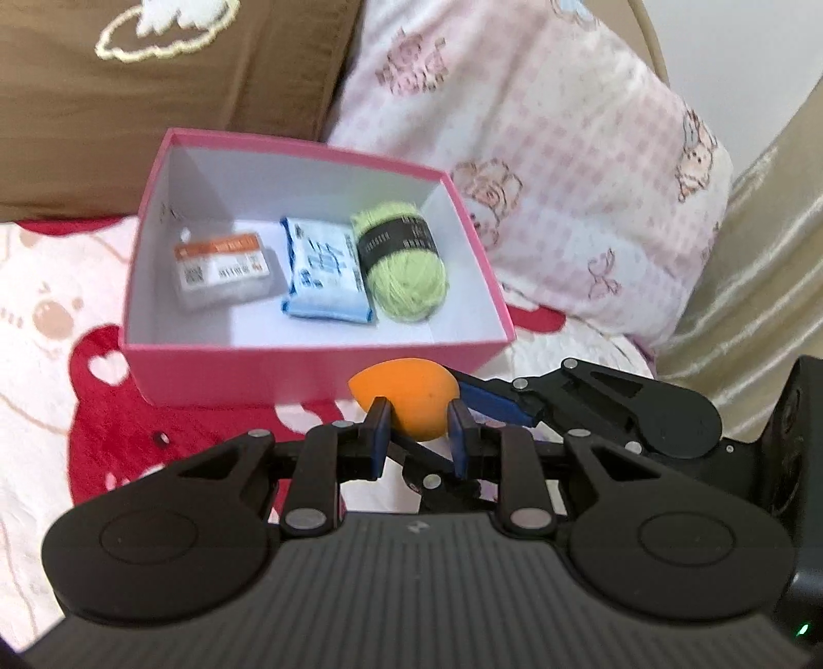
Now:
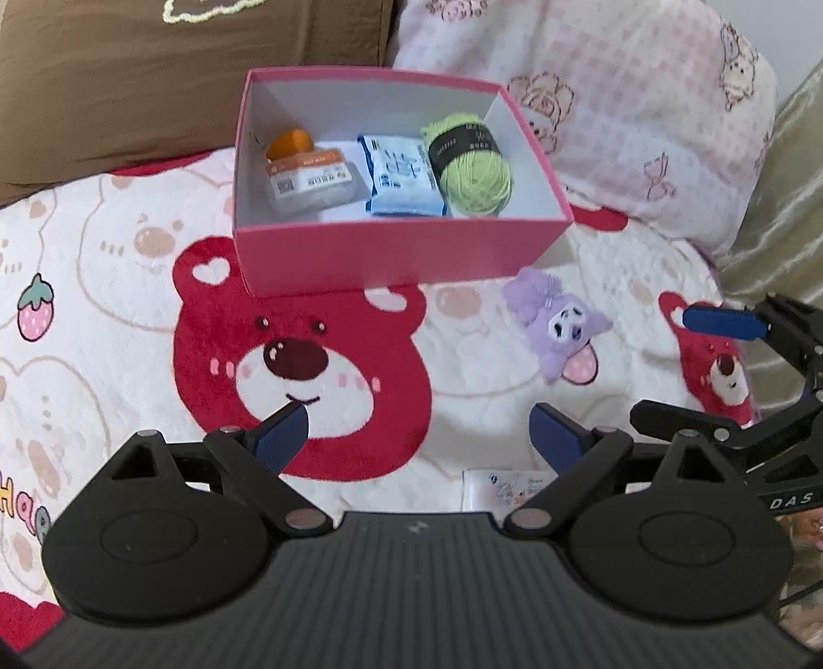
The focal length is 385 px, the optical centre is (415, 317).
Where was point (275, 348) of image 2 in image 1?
hidden
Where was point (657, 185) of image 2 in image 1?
[600, 283]
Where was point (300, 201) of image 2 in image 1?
[210, 295]
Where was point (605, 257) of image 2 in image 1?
[541, 362]
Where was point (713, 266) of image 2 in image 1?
[651, 359]
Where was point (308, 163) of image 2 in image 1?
[221, 249]
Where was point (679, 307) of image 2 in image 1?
hidden
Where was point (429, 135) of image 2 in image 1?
[360, 225]
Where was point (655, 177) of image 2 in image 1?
[599, 275]
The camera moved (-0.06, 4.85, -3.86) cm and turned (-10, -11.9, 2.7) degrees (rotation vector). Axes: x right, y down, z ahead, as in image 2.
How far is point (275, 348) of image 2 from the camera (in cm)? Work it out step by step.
Same point in image 1: hidden, so can't triangulate
Depth ≈ 30.9 cm
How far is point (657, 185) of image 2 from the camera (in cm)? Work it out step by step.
Same point in image 1: (600, 283)
Lens distortion: too large to triangulate
Depth ≈ 45.1 cm
